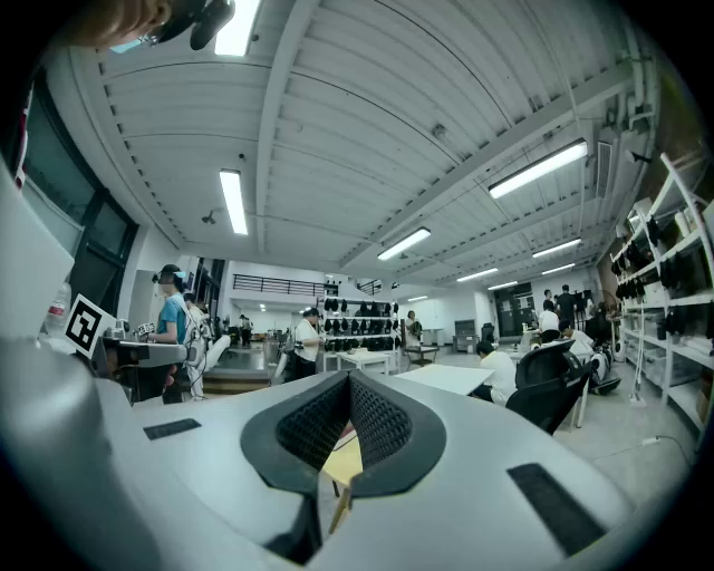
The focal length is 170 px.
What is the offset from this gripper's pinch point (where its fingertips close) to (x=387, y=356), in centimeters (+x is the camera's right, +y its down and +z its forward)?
(52.0, 101.7, 239.6)

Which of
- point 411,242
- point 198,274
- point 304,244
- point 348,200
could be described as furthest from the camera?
point 198,274

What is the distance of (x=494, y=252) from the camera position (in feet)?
11.792

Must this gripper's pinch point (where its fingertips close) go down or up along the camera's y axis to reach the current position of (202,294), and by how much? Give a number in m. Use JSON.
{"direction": "down", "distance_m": 0.202}

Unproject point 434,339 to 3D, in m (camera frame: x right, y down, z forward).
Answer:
(2.748, 1.794, 5.386)

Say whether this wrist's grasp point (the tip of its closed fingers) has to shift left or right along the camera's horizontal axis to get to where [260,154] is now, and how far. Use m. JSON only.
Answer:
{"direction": "left", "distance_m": 0.869}

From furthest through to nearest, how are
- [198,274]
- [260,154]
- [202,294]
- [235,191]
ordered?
[202,294]
[198,274]
[235,191]
[260,154]

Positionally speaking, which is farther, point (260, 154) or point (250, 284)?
point (250, 284)

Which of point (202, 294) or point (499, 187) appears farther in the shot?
point (202, 294)

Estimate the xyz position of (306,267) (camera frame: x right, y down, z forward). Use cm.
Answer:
(-117.3, -49.6, 400.0)

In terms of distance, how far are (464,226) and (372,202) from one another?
185.6 cm

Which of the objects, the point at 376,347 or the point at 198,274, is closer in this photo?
the point at 376,347

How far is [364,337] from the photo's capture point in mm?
3674

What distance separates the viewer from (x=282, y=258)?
3.761 m

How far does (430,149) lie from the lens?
1.390 metres

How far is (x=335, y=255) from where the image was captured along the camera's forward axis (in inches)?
159.03

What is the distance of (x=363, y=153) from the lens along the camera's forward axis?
4.873 feet

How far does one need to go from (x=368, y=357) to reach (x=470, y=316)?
4.242m

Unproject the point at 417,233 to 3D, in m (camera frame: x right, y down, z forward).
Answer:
(0.940, -0.804, 2.373)

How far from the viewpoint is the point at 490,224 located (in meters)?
2.573

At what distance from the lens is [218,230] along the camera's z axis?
266.6 cm

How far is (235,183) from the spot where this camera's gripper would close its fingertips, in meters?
1.989

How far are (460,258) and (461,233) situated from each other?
1.305 m

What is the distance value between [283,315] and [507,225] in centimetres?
681.5

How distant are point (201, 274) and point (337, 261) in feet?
14.860

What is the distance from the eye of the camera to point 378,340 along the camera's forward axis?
383.9cm

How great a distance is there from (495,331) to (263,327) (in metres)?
8.393
